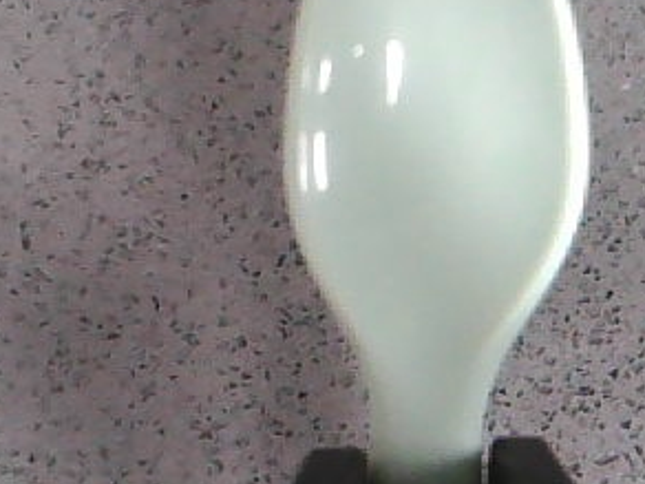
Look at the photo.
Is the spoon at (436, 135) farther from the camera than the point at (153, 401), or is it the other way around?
the point at (153, 401)
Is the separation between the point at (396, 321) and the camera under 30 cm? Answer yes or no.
yes
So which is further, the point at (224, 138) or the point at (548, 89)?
the point at (224, 138)
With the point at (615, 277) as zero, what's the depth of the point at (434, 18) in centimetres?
roughly -12.4 cm
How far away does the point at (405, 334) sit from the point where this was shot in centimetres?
roughly 11.4 cm
